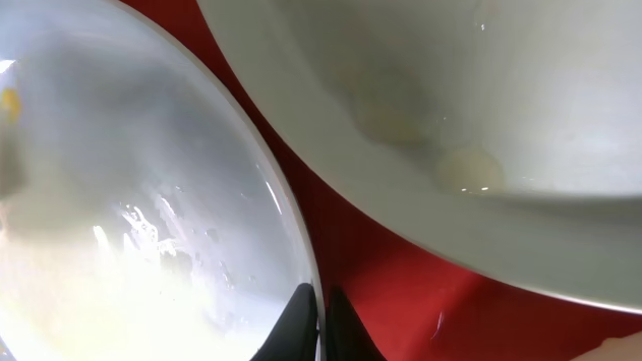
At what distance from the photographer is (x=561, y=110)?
7.5 cm

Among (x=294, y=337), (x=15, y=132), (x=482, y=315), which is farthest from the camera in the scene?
(x=15, y=132)

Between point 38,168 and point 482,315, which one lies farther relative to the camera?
point 38,168

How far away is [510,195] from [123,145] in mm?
115

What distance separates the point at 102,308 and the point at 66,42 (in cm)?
9.5

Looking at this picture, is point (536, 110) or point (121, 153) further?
point (121, 153)

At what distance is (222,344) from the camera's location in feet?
0.369

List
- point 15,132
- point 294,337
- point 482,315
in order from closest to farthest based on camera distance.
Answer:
point 294,337 < point 482,315 < point 15,132

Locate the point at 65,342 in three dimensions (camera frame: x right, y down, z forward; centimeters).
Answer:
(-10.4, 6.6, 13.3)

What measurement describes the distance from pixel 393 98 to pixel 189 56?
0.188ft

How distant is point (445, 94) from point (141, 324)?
128 millimetres

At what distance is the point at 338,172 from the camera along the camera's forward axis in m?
0.082

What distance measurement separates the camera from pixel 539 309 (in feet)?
0.289

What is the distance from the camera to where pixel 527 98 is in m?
0.077

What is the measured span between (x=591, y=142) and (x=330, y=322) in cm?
7.2

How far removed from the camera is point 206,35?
0.092m

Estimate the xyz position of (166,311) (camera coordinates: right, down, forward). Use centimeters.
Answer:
(-5.5, 4.7, 11.6)

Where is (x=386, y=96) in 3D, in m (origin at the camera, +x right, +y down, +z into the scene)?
(0.016, -0.021, 0.083)

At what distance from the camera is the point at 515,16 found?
0.241 feet

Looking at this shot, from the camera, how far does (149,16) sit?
9.5cm

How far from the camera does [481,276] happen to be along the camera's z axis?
0.297 ft

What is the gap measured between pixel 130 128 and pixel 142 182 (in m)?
0.018

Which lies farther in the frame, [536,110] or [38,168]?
[38,168]
